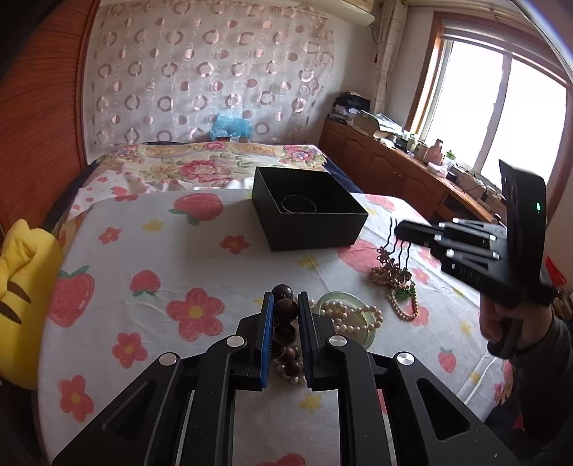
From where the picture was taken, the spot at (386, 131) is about 152.5 centimetres away.
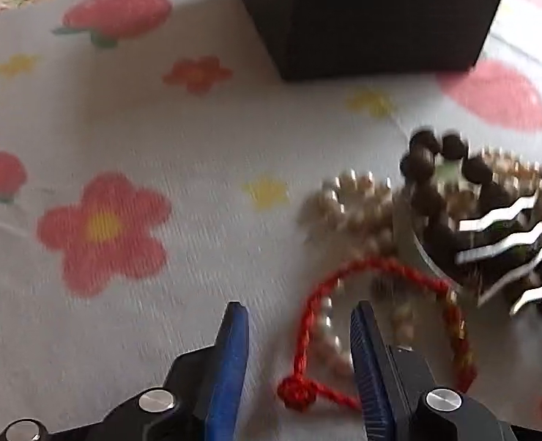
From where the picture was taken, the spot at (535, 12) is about 33.3 centimetres away.
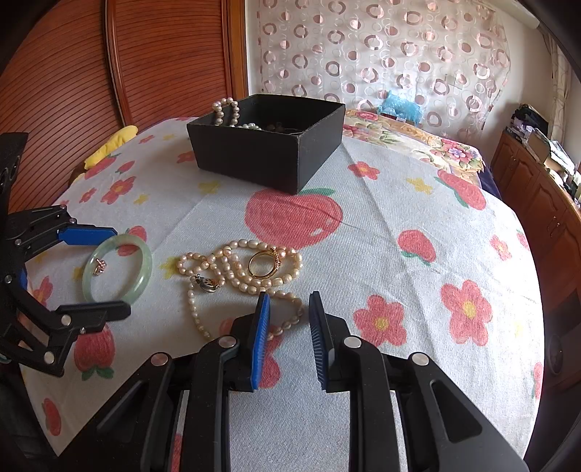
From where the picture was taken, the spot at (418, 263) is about 14.6 centimetres away.
